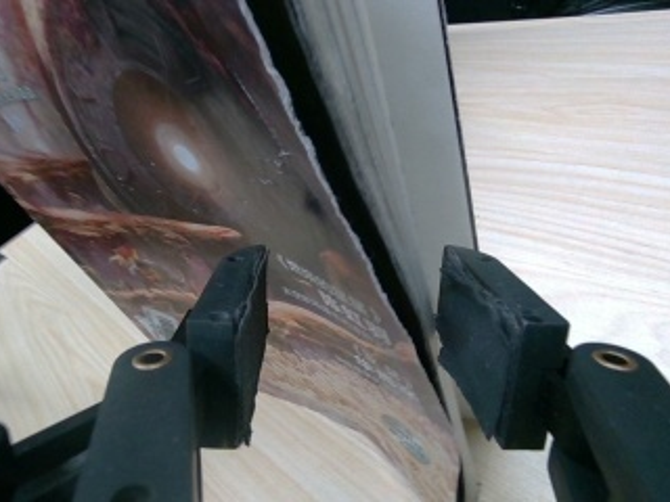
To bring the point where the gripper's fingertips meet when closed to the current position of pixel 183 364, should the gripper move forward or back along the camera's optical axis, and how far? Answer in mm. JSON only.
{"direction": "back", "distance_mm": 48}

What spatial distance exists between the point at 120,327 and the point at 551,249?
0.289m

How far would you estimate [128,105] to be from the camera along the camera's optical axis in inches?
4.20

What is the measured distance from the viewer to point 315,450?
8.38 inches

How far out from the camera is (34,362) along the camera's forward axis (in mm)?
322

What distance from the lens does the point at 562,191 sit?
289 mm

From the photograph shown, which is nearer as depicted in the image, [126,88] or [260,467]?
[126,88]

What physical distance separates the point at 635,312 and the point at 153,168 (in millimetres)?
217

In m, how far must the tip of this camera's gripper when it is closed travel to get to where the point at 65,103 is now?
0.098

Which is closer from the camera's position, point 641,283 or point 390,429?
point 390,429

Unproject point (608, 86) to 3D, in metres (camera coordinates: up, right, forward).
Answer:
(0.125, 0.208, 0.354)

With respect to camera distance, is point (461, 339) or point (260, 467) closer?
point (461, 339)

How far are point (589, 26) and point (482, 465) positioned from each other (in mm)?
429

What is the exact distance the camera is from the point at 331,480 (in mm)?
201

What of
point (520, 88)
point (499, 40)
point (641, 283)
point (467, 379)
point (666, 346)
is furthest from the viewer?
point (499, 40)

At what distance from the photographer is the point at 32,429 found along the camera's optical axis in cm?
27.5

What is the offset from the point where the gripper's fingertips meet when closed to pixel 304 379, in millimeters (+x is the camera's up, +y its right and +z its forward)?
(-51, -17, 89)

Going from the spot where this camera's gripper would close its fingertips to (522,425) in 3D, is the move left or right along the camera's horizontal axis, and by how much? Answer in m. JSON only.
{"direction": "right", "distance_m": 0.028}

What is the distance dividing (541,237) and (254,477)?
0.202 metres

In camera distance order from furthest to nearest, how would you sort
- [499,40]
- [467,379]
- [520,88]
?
[499,40] > [520,88] > [467,379]

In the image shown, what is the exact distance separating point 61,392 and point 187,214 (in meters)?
0.224

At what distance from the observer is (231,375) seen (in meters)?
0.071

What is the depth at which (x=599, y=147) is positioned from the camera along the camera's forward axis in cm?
30.7

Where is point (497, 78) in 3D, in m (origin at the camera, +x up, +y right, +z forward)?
(0.156, 0.146, 0.416)

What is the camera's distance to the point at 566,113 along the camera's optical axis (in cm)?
34.6

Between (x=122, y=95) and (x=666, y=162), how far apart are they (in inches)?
12.01

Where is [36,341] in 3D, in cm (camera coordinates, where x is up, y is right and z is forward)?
(-7.1, -23.2, 34.0)
